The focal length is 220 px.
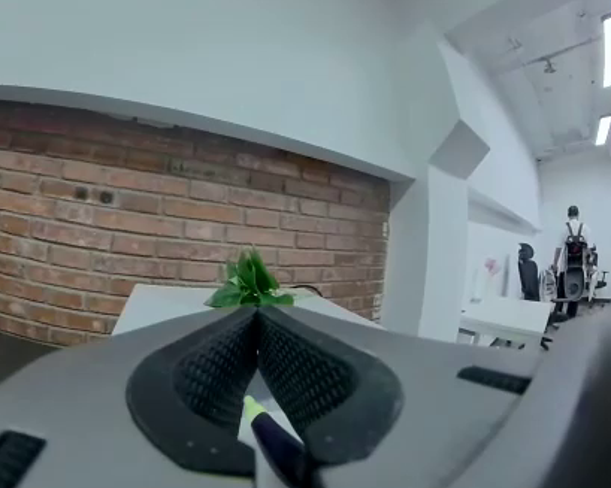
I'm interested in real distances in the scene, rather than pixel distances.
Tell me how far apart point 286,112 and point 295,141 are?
84 millimetres

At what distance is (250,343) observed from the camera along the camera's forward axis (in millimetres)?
106

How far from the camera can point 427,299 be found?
0.881m

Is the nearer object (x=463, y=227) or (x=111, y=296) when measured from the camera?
(x=111, y=296)

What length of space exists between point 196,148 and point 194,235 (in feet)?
0.824

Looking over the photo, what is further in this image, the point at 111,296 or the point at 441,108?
the point at 441,108

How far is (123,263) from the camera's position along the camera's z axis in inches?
18.59

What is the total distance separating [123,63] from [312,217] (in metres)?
0.723

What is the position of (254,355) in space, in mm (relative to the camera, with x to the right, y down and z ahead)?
(-24, 58, 110)

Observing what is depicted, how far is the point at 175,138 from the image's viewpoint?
509mm

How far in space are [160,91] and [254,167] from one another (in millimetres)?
349

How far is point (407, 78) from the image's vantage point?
854 mm

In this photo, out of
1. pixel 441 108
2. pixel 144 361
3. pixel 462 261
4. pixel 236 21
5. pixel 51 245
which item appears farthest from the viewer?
pixel 462 261

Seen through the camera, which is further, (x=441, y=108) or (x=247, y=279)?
(x=441, y=108)

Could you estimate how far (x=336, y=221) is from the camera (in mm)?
845

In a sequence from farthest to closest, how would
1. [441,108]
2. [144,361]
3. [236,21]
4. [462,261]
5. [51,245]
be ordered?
[462,261], [441,108], [236,21], [51,245], [144,361]

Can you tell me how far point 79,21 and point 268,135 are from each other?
614mm

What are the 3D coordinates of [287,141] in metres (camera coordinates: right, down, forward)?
(-0.043, -0.283, 0.578)

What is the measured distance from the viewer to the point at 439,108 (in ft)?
2.505

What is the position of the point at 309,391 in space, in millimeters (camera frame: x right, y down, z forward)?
(4, 57, 83)

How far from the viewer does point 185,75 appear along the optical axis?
38.9 centimetres

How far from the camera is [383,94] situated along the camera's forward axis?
0.772m

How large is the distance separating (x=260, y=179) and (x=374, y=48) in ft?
2.570
